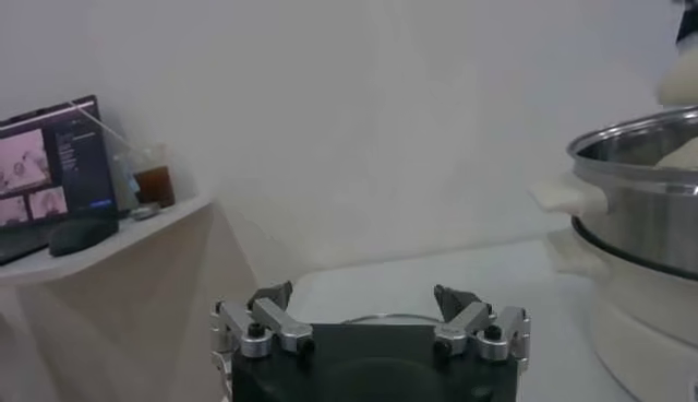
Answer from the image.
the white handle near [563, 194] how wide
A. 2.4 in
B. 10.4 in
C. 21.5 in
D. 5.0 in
A
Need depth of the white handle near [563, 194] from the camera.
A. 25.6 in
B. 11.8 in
B
